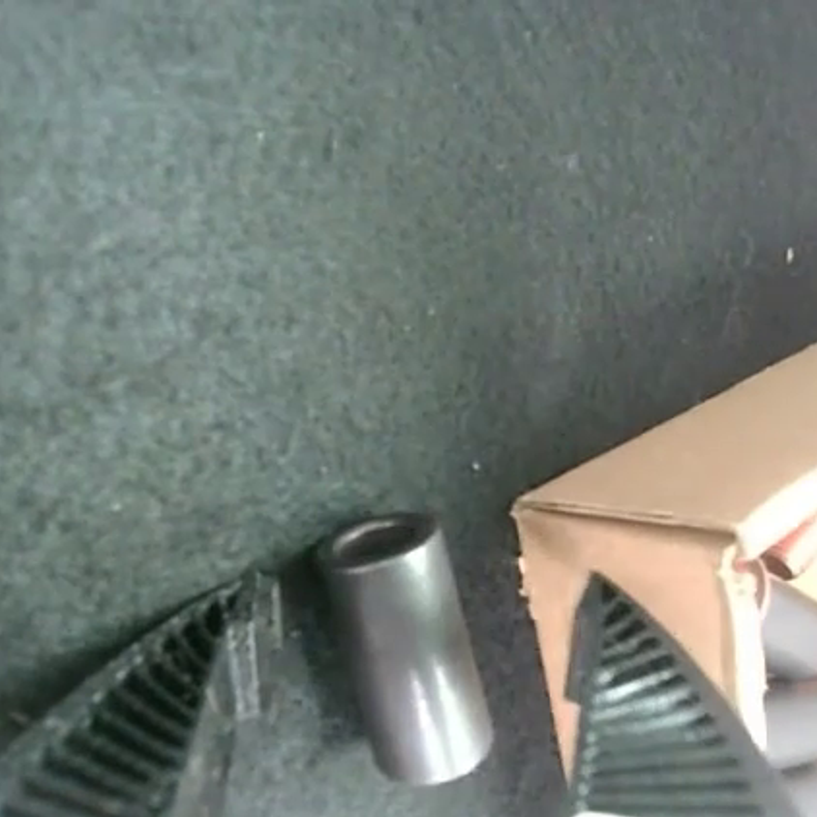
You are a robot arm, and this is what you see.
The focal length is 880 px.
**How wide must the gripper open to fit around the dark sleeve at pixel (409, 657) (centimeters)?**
approx. 1.9 centimeters

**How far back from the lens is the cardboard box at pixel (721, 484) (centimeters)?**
approx. 14.9 centimeters

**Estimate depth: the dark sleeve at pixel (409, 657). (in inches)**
approx. 5.1 inches

